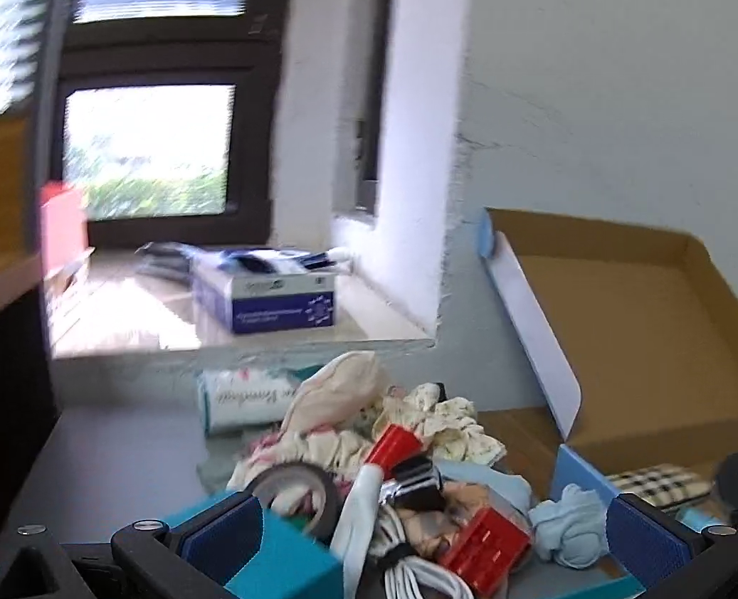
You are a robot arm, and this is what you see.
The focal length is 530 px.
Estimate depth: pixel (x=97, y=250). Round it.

49 in

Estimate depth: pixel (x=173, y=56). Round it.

48 in

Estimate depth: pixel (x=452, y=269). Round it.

23 in

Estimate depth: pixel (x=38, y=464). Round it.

15 in

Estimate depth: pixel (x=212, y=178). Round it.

53 in

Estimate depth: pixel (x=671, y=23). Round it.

22 in

